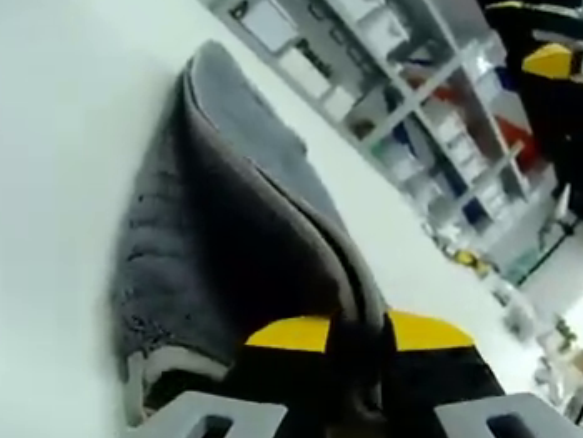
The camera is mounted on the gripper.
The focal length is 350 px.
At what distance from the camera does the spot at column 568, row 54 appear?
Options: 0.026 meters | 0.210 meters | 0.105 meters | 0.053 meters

0.210 meters

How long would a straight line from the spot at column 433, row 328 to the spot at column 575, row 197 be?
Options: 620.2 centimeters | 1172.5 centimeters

620.2 centimeters

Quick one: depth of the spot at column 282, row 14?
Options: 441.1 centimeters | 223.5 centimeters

223.5 centimeters

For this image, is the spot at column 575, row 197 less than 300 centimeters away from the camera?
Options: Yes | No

No

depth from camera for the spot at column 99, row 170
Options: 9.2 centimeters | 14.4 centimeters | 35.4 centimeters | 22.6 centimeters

14.4 centimeters

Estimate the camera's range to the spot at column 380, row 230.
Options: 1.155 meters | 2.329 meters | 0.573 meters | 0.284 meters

0.573 meters

